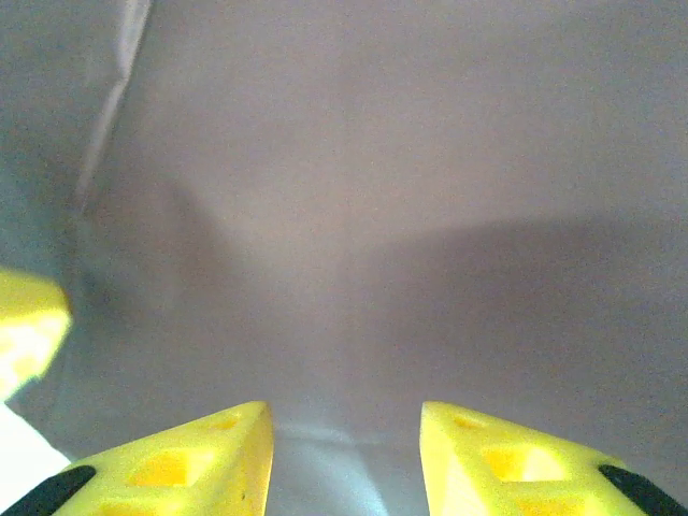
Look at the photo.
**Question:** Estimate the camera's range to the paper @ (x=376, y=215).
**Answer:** 0.152 meters

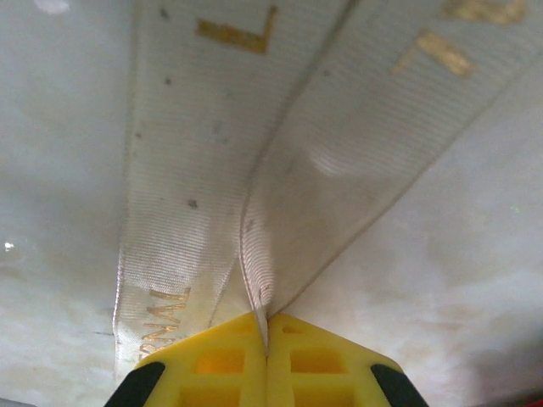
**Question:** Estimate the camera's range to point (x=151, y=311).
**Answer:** 0.089 meters

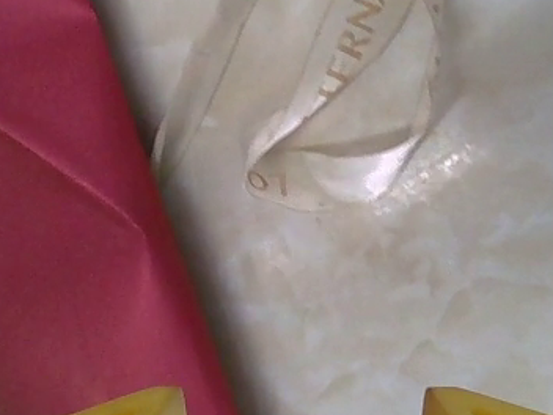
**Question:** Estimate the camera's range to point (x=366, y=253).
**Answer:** 0.226 meters

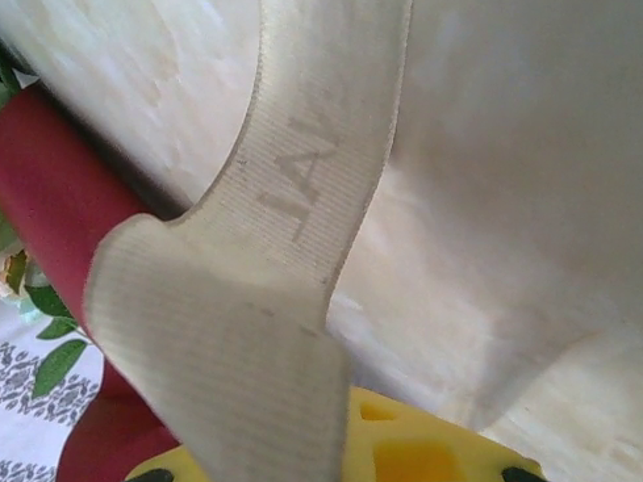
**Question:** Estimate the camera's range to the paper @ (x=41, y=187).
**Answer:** 0.213 meters

